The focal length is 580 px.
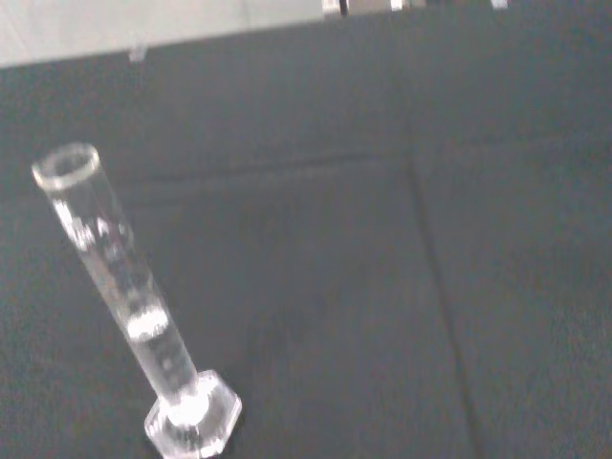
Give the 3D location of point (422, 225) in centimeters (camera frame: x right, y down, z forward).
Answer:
(9.5, -0.5, 48.9)

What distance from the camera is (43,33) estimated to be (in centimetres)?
182.7

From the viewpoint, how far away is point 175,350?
0.328m

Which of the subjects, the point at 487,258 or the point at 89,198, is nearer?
the point at 89,198

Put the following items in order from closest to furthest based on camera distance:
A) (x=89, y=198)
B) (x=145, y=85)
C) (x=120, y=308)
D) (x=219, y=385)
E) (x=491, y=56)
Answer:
(x=89, y=198) → (x=120, y=308) → (x=219, y=385) → (x=491, y=56) → (x=145, y=85)

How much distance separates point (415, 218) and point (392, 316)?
10.8cm

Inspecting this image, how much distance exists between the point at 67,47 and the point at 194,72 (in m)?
1.306

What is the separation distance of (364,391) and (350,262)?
0.389 feet

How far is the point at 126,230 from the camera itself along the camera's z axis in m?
0.277

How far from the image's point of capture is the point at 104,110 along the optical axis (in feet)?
2.368

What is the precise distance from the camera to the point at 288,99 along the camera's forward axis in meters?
0.679

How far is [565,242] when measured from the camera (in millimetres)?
452

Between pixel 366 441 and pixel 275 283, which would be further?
pixel 275 283

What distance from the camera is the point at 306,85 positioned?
699mm

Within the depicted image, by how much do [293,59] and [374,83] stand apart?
0.132 meters

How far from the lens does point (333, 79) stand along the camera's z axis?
69.9 cm

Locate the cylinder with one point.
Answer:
(124,296)

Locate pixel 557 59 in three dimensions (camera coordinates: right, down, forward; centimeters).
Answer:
(27.7, -19.1, 65.8)
